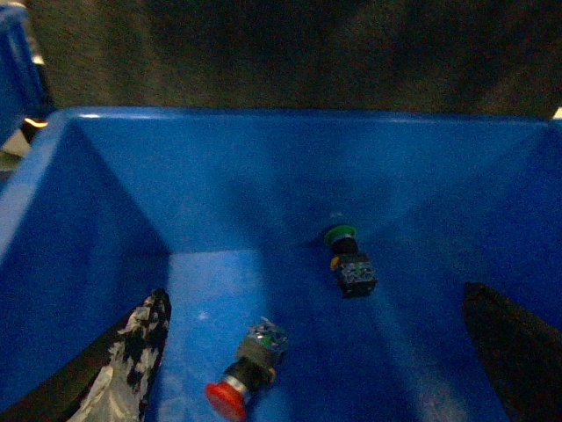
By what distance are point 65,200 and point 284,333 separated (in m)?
0.197

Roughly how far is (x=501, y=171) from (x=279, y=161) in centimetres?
24.7

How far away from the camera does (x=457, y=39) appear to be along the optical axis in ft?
1.005

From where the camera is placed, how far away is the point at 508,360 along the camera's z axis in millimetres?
84

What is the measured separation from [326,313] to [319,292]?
0.024 metres

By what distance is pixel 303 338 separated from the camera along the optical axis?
0.332 metres

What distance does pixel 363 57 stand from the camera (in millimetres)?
301

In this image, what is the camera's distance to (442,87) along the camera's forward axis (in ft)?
1.099

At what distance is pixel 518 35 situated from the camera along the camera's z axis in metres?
0.315

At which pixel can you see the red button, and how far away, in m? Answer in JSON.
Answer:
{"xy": [238, 380], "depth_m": 0.264}

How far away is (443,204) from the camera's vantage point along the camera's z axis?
414 millimetres

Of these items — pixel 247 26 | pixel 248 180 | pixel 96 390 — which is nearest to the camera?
pixel 96 390

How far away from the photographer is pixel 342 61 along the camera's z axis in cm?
30.0

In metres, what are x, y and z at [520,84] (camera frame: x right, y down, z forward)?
(0.228, -0.130, 0.350)

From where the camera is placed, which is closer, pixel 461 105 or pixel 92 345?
pixel 92 345

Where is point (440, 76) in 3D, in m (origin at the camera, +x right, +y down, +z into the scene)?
(0.139, -0.129, 0.327)

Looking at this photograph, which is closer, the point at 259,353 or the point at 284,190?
the point at 259,353

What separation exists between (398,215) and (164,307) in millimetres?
353

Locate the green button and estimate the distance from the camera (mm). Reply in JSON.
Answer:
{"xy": [349, 261], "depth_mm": 361}
